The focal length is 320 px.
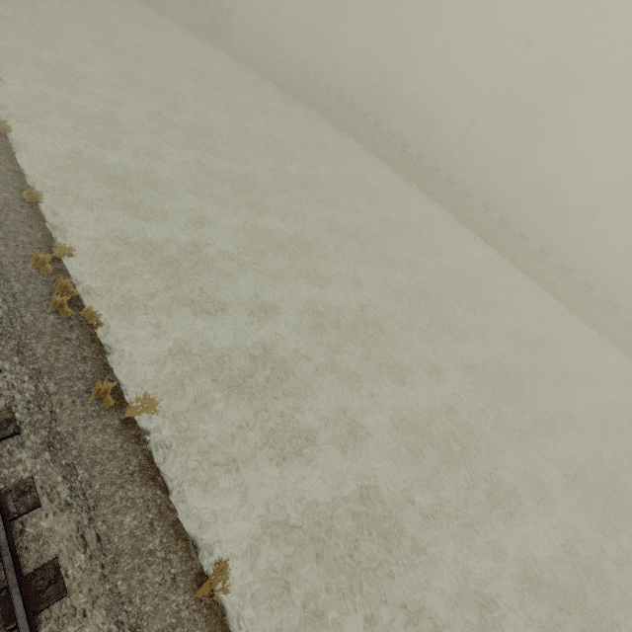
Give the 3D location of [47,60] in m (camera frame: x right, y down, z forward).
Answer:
(-14.93, -14.21, 17.59)

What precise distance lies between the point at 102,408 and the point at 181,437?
6.57 feet

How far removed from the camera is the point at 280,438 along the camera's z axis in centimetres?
894

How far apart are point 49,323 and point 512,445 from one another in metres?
15.3

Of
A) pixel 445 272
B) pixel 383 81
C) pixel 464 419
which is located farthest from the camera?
pixel 383 81

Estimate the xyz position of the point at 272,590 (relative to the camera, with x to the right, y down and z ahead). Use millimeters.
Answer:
(-938, 5847, 6742)

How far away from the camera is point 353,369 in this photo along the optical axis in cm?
1166

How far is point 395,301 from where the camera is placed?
50.7ft

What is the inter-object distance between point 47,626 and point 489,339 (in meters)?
17.8

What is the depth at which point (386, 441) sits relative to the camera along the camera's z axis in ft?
33.5

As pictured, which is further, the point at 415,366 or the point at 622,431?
the point at 622,431

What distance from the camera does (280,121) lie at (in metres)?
25.7

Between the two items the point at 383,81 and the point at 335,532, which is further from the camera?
the point at 383,81

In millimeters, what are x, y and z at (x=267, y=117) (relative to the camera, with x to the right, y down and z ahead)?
(-3894, -15850, 25172)

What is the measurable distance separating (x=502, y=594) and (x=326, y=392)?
704 centimetres

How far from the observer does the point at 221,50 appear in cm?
3172

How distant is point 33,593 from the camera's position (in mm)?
4617

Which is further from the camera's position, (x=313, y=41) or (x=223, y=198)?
(x=313, y=41)

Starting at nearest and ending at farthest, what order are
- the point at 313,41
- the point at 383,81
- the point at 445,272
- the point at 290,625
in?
the point at 290,625 < the point at 445,272 < the point at 383,81 < the point at 313,41

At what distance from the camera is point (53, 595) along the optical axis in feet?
15.4
